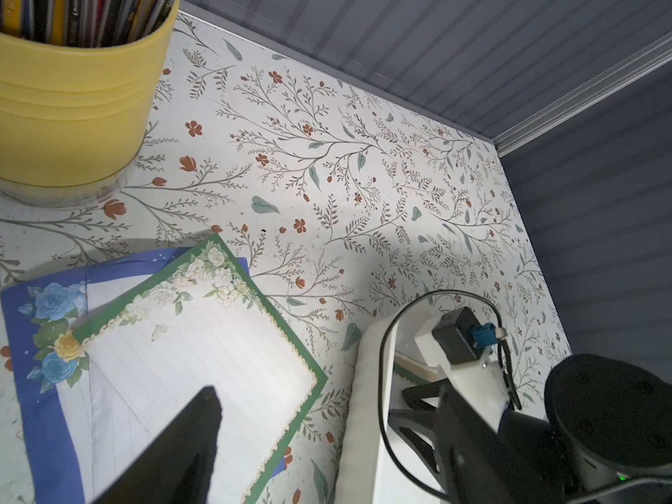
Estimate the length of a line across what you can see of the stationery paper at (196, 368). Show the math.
Actual span: about 17.1 cm
Opposite edges: (133, 288), (274, 469)
Apparent span = sqrt((274 - 133)^2 + (469 - 288)^2) = 229 px
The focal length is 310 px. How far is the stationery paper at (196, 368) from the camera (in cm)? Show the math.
Distance = focal length * actual span / apparent span = 310 * 17.1 / 229 = 23.1 cm
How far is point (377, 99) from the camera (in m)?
0.530
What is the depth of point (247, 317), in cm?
27.2
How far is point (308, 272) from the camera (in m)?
0.332
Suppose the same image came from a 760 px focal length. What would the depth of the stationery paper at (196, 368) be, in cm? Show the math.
Distance = focal length * actual span / apparent span = 760 * 17.1 / 229 = 56.8 cm
